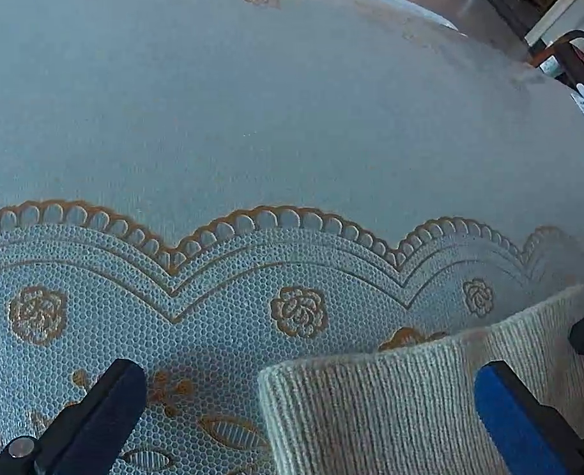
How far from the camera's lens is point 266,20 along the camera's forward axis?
215 mm

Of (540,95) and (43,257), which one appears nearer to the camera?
(43,257)

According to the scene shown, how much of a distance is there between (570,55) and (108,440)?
3.11 metres

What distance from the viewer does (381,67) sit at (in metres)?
0.23

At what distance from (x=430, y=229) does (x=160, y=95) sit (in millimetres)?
142

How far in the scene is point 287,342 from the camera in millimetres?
133

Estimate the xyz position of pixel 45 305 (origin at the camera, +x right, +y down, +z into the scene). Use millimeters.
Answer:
(-82, 22, 110)

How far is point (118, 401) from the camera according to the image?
0.09 metres

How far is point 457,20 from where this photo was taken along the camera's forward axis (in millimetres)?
2447

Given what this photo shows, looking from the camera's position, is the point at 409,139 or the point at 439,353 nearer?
the point at 439,353

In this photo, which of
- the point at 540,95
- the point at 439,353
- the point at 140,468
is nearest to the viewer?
the point at 140,468

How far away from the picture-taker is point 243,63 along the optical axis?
190 mm

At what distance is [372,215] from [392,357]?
66mm

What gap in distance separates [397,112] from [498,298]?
11.7cm

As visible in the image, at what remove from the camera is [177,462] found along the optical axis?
0.10m

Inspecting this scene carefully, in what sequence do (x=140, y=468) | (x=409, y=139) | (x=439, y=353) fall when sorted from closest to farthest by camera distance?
(x=140, y=468) < (x=439, y=353) < (x=409, y=139)

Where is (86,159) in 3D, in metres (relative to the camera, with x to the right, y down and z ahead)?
(-0.081, -0.031, 0.138)

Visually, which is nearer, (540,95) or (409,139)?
(409,139)

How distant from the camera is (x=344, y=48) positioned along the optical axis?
0.743 feet

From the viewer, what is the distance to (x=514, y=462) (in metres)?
0.08

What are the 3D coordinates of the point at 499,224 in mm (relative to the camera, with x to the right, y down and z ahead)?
(118, -8, 202)

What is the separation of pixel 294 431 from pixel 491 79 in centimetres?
31.4

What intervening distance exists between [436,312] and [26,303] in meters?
0.16
